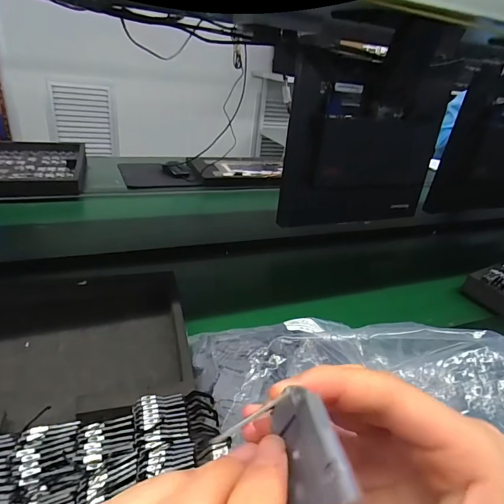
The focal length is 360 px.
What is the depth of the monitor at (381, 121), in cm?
71.0
